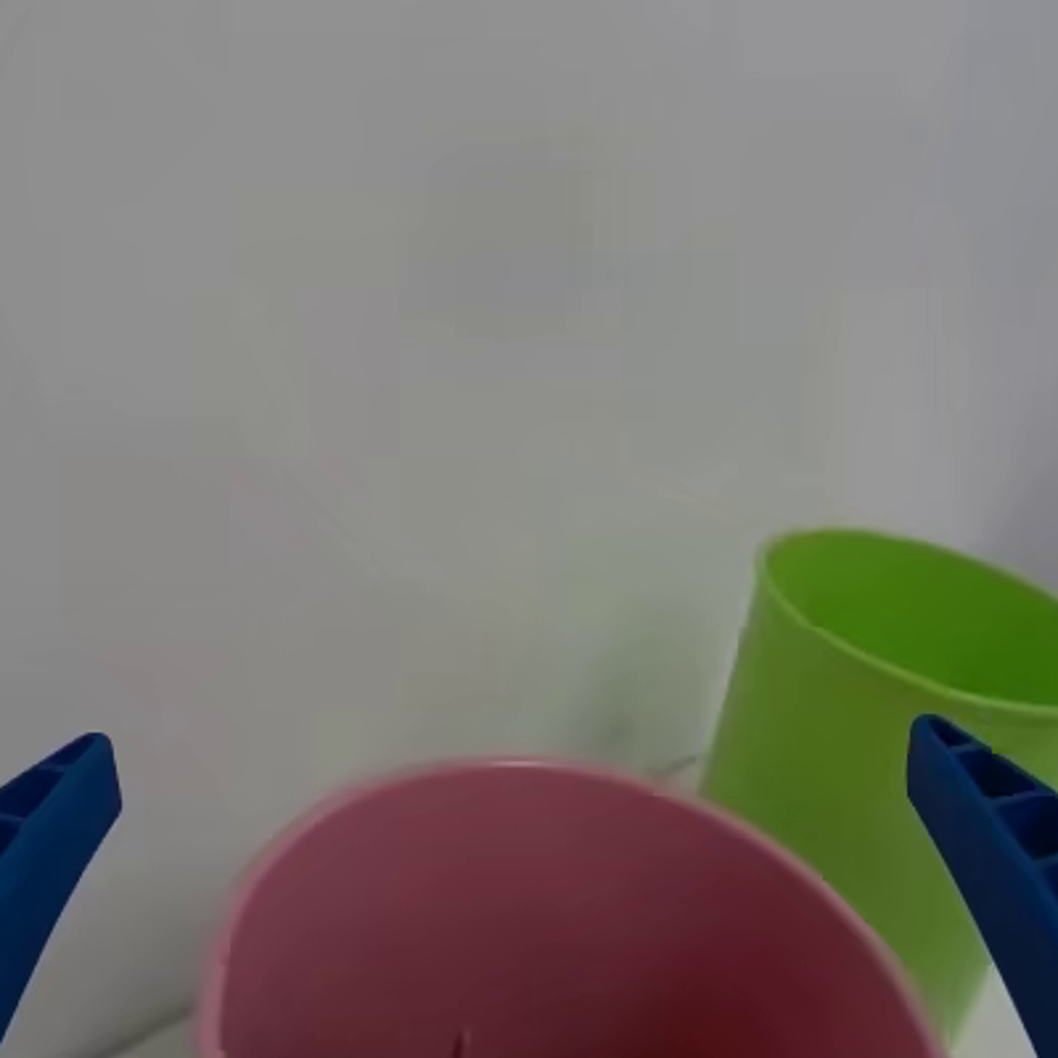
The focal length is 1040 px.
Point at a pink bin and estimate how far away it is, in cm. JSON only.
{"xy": [670, 1048], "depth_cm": 31.3}
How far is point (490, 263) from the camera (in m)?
0.42
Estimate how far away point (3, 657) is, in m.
0.34
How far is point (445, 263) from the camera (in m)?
0.40
